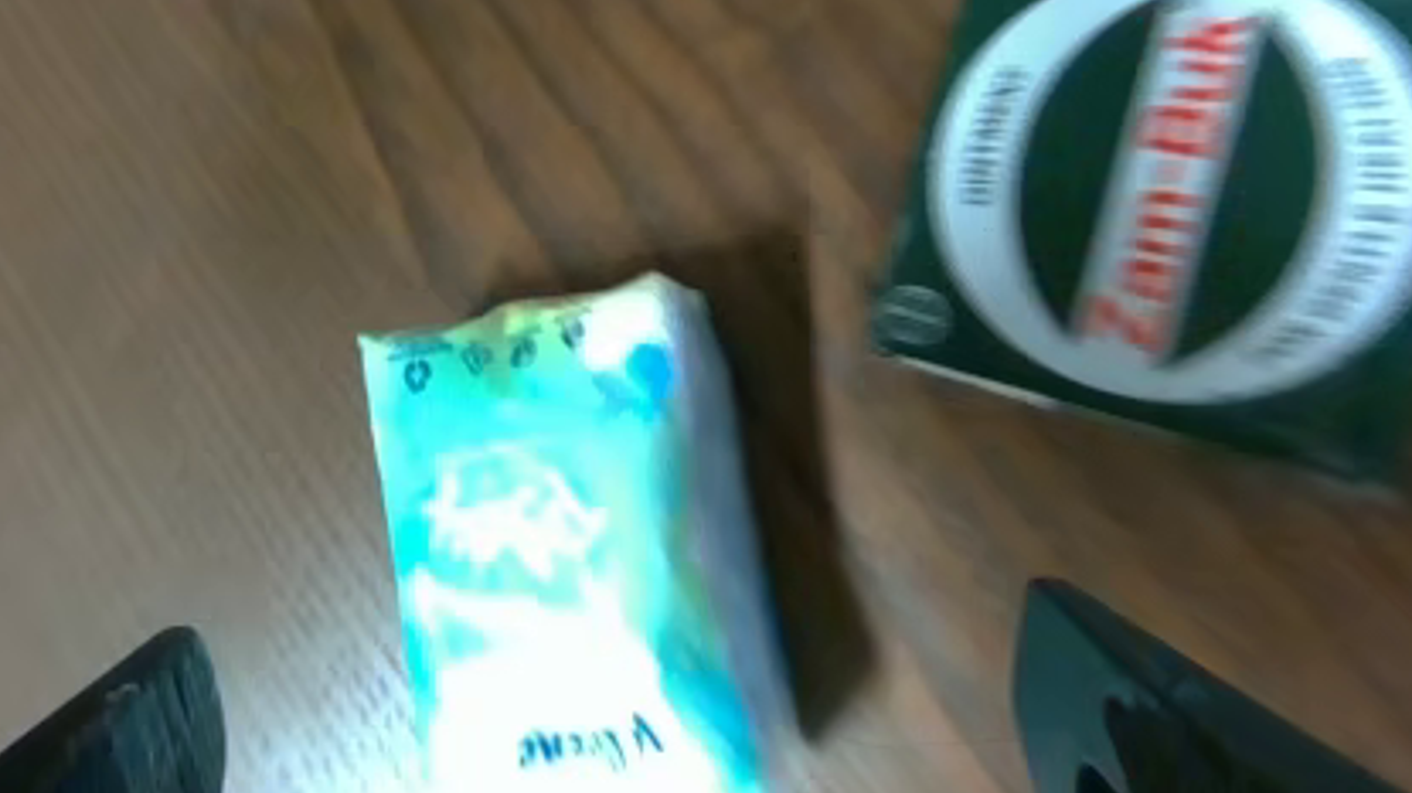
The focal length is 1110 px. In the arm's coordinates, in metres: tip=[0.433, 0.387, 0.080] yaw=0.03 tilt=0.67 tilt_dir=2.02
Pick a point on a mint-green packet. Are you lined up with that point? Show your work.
Mint-green packet: at (580, 587)
Where the gripper would land if lowered straight down: (710, 628)
Gap right in the image ≈ -0.017 m
Gap up in the image ≈ 0.006 m
Image right, in the arm's axes = (cos(yaw), sin(yaw)) = (cos(0.03), sin(0.03)) = (1.000, 0.030)
Image up, in the arm's axes = (-sin(yaw), cos(yaw)) = (-0.030, 1.000)
Move = gap right × image right + gap up × image up = -0.017 × (1.000, 0.030) + 0.006 × (-0.030, 1.000) = (-0.017, 0.005) m
Goal = tip + move = (0.433, 0.387) + (-0.017, 0.005) = (0.416, 0.392) m
Length of the move = √((-0.017)² + 0.005²) = 0.018 m
Lined up (within 0.02 m)? 0.018 < 0.02, so yes
